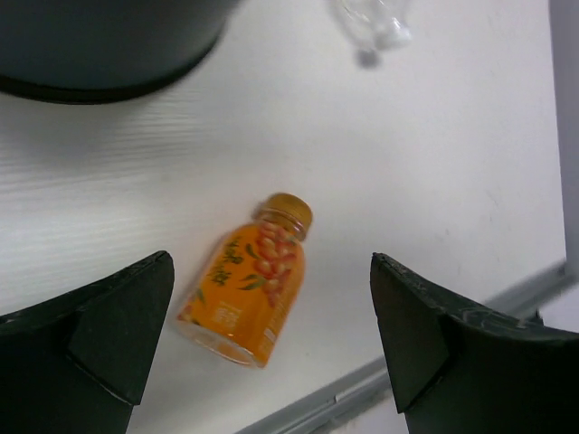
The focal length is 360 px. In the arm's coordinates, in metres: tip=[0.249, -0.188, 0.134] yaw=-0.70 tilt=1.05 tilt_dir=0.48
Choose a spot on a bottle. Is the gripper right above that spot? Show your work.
Bottle: pixel (233, 314)
Going straight down, the gripper lands at: (181, 249)
Gap right in the picture ≈ 0.010 m
Gap up in the picture ≈ -0.033 m
Picture right, in the arm's axes = (cos(yaw), sin(yaw)) = (cos(-0.70), sin(-0.70)) = (0.765, -0.644)
Picture up, in the arm's axes = (-sin(yaw), cos(yaw)) = (0.644, 0.765)
Move = gap right * picture right + gap up * picture up = 0.010 * (0.765, -0.644) + (-0.033) * (0.644, 0.765) = (-0.014, -0.032) m
Goal = tip + move = (0.249, -0.188) + (-0.014, -0.032) = (0.235, -0.220) m
Length of the move = sqrt((-0.014)^2 + (-0.032)^2) = 0.035 m
Lined up (within 0.02 m)? 0.035 >= 0.02, so no
